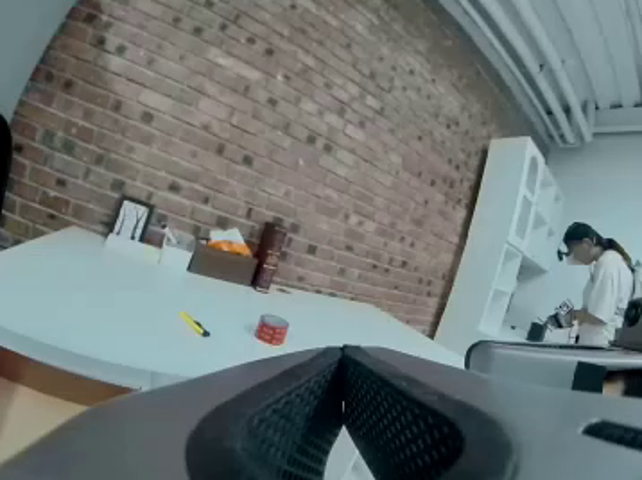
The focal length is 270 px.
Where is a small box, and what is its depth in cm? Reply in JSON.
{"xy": [214, 264], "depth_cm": 78.9}
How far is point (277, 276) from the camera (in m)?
1.040
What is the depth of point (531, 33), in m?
1.389
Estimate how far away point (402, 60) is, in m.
1.290
